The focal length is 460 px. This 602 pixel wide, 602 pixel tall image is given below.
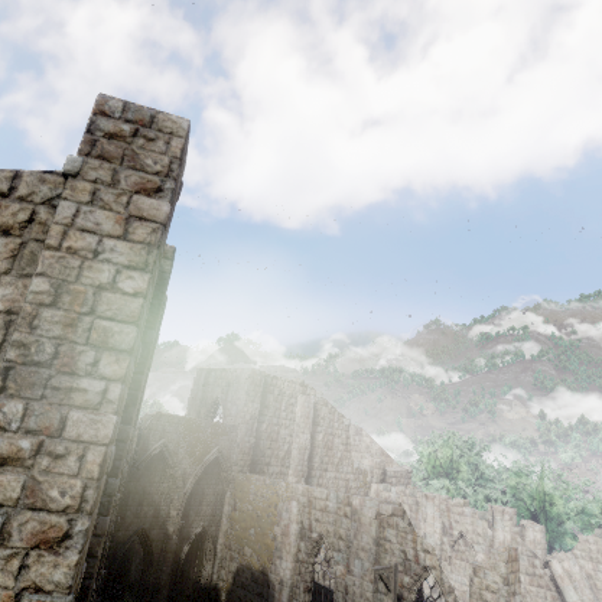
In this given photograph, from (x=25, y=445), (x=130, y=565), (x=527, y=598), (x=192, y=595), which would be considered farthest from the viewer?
(x=527, y=598)

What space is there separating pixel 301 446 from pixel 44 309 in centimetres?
2909

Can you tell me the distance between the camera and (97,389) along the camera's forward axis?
527 centimetres

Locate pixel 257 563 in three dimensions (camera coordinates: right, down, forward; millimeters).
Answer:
(-2317, 13257, 25869)

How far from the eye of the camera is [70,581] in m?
4.88

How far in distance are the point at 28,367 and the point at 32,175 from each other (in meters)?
2.50

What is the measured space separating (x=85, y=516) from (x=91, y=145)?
434 cm

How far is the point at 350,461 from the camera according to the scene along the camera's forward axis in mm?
36979

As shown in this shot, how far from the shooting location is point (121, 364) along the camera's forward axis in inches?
212

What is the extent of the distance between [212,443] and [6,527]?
23.5 metres

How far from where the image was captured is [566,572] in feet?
95.1

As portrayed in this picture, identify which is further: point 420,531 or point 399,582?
point 420,531

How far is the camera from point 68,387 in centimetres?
518

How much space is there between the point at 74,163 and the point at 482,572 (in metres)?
19.5

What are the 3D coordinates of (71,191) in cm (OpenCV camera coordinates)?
(-290, -140, 558)

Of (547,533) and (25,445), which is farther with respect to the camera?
(547,533)

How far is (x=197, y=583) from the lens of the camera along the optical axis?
2655 cm

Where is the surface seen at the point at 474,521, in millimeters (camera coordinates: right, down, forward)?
(11250, 14108, 33103)

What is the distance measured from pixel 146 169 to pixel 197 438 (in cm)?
2280

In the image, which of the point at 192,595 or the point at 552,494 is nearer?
the point at 192,595

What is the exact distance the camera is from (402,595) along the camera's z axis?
807 inches

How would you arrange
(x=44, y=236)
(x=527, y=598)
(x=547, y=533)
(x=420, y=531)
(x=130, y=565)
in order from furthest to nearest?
(x=547, y=533), (x=420, y=531), (x=527, y=598), (x=130, y=565), (x=44, y=236)

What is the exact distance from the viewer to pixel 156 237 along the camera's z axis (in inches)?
228
